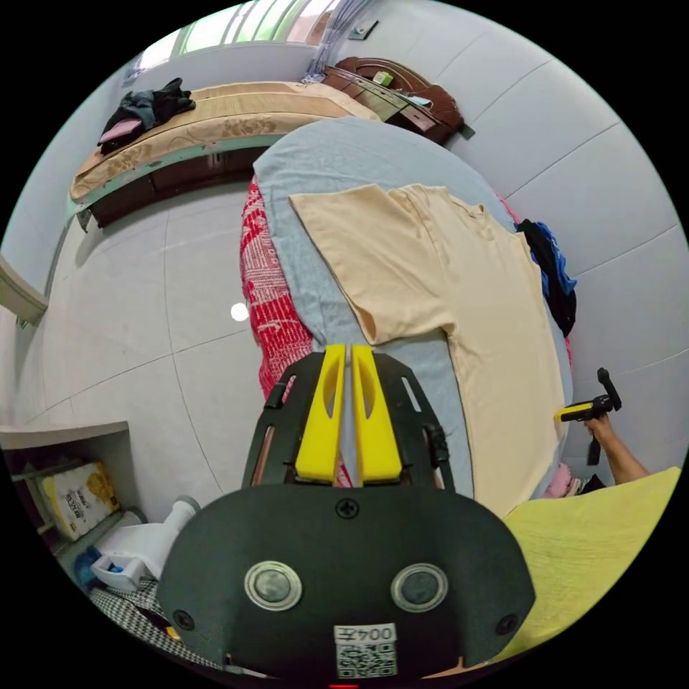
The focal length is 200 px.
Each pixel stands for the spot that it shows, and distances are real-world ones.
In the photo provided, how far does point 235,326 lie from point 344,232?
3.400 ft

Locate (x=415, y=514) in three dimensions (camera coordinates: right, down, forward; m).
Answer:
(0.019, 0.046, 0.044)

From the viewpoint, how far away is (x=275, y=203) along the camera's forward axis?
9.38 inches

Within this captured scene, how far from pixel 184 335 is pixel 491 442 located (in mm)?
1406

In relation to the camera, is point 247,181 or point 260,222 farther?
point 247,181

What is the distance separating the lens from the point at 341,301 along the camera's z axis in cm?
24.3

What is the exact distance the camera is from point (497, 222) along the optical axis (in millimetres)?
538

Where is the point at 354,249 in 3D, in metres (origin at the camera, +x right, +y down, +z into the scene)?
(0.008, -0.146, 0.267)

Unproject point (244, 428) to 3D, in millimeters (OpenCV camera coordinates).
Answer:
(-579, 423, 988)

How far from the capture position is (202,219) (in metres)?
1.060

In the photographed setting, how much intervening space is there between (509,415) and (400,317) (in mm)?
335

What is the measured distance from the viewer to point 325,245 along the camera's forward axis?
0.250 metres

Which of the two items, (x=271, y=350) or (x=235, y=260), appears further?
(x=235, y=260)

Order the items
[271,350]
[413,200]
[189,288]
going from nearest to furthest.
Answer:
1. [271,350]
2. [413,200]
3. [189,288]

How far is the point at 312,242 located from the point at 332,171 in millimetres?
203

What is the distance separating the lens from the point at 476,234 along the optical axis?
0.438 m

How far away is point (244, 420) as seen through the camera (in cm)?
99.7

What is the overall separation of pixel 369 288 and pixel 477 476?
362mm

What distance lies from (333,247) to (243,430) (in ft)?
3.556

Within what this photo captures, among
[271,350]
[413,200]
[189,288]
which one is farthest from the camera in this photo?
[189,288]

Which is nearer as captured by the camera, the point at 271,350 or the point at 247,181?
the point at 271,350

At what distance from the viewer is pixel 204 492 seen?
2.634ft

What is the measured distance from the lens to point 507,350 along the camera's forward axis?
37.2 centimetres
